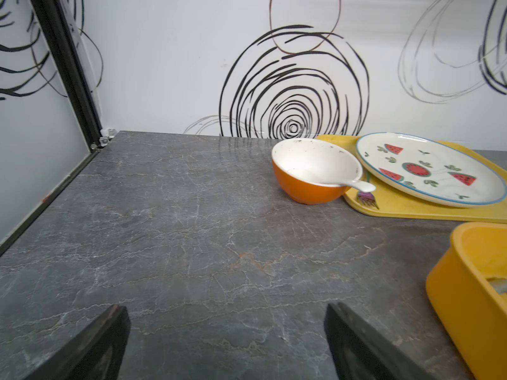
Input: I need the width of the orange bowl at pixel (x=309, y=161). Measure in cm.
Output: 11.6
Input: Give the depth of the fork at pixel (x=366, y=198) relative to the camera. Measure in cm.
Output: 30.6
